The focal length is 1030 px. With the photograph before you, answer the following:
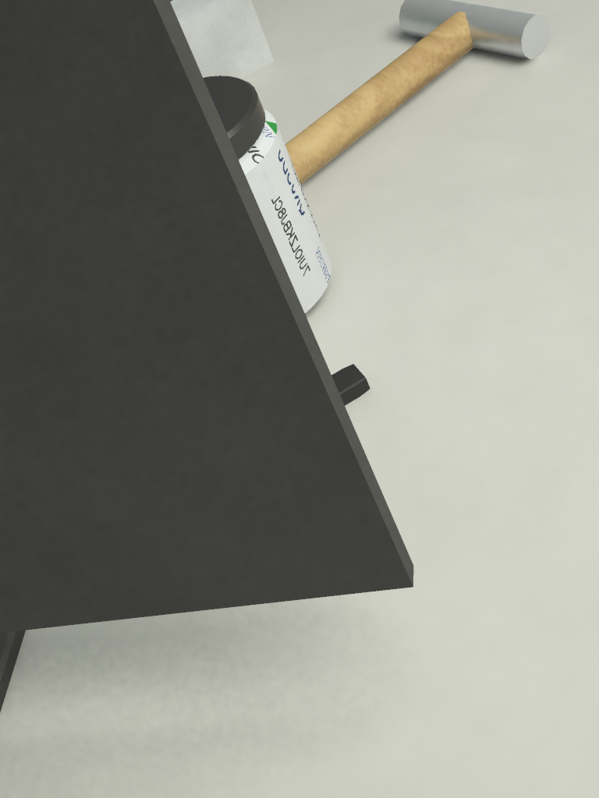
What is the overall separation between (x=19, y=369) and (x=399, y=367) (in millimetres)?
261

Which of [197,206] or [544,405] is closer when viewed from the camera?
[197,206]

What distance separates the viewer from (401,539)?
315 millimetres

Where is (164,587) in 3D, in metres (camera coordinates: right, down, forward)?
(-0.043, 0.061, 0.334)

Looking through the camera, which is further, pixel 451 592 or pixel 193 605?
pixel 451 592

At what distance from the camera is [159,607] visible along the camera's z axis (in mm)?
342

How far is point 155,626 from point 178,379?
20.3 centimetres

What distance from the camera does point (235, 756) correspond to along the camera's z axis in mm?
382

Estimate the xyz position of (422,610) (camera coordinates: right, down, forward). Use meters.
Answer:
(0.047, 0.082, 0.399)

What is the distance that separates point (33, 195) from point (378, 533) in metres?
0.14

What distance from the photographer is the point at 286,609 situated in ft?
1.38

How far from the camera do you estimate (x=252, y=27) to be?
0.75 meters

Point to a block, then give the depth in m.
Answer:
[224, 36], 0.744 m

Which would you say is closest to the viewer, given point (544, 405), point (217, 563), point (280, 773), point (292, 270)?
point (217, 563)

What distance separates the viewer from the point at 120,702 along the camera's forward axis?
41.6 cm

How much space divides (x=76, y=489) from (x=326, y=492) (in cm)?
7.3

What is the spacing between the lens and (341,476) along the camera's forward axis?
0.28m

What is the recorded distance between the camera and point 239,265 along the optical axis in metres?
0.23
